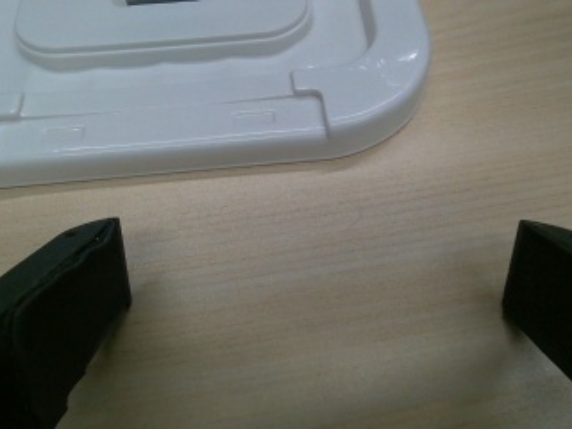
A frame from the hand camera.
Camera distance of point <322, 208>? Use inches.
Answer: 4.4
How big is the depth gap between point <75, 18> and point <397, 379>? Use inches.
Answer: 1.4
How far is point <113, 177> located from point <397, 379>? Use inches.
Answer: 3.8
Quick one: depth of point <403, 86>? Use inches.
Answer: 4.6
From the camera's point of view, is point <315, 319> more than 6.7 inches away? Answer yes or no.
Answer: No.
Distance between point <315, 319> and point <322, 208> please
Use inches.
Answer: 1.2
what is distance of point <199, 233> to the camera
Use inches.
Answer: 4.3
